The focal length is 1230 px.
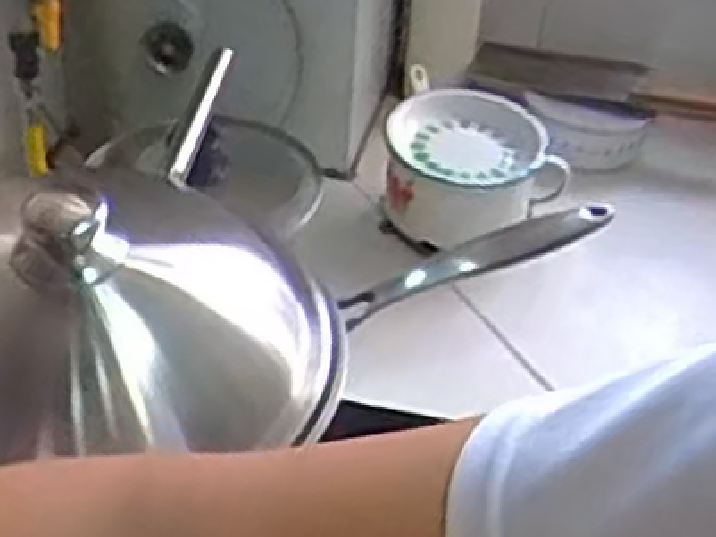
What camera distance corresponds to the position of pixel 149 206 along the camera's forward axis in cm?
81.6

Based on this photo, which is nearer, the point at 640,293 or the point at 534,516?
the point at 534,516

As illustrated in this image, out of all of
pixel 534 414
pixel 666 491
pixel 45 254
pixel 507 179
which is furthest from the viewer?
pixel 507 179

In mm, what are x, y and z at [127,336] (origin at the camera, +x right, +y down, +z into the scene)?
(-143, 42, 764)

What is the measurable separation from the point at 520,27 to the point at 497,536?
4.021ft

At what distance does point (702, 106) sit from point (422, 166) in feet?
1.165

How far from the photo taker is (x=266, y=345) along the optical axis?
844 mm

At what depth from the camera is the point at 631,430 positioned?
302mm

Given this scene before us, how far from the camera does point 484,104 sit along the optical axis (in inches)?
47.95

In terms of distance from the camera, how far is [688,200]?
1282 mm

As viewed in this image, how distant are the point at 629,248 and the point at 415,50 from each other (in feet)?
1.191

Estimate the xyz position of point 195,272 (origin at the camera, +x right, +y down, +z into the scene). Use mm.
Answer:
(-107, 2, 808)

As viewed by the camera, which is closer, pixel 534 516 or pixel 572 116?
pixel 534 516

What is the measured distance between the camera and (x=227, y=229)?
2.800 feet

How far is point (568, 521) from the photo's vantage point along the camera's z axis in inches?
11.66

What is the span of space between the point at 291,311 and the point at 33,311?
0.202 meters

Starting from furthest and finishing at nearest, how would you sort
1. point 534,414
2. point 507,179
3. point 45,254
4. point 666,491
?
point 507,179 → point 45,254 → point 534,414 → point 666,491

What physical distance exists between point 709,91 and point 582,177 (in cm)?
18.7

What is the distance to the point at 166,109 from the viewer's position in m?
1.244

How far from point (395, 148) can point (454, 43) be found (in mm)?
326

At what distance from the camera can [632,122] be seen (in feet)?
4.253

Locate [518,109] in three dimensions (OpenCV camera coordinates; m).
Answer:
(0.162, -0.160, 1.246)

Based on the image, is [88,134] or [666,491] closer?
[666,491]
